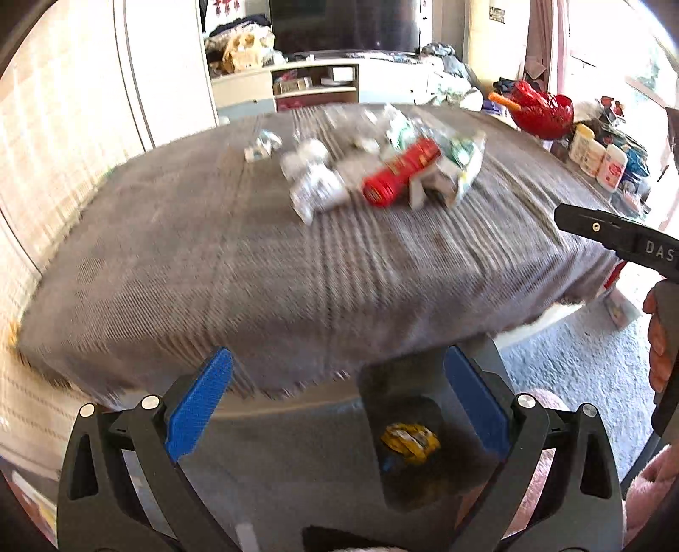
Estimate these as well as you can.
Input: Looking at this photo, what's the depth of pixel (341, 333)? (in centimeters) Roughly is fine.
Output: 19 centimeters.
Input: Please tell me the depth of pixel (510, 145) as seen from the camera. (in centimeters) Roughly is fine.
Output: 38 centimeters.
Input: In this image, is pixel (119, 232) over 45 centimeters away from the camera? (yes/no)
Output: No.
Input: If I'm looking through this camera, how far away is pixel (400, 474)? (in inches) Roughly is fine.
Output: 14 inches.
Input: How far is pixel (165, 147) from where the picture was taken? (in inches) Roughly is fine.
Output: 17 inches.
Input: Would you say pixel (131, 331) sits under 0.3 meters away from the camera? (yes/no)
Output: Yes.
